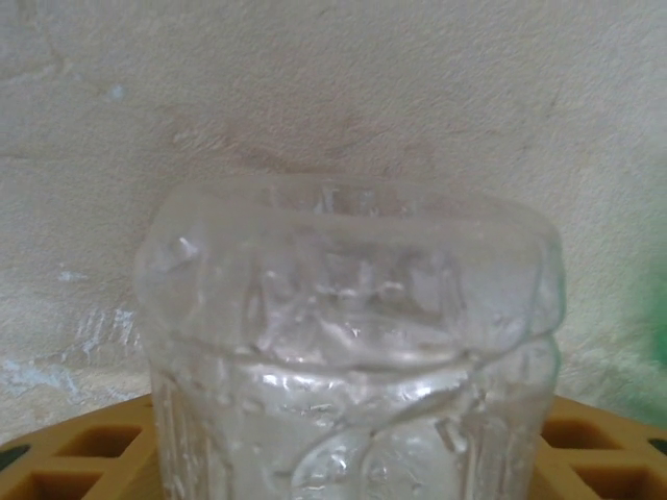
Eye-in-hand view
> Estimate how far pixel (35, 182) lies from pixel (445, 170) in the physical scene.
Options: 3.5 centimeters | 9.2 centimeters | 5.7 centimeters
9.2 centimeters
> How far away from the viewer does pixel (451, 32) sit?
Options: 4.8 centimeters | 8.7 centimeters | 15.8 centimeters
8.7 centimeters
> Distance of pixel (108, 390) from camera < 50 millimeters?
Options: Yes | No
No
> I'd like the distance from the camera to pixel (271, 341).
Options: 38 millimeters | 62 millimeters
62 millimeters
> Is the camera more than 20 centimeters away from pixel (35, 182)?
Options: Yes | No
No
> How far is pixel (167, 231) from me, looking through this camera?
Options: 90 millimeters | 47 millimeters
90 millimeters
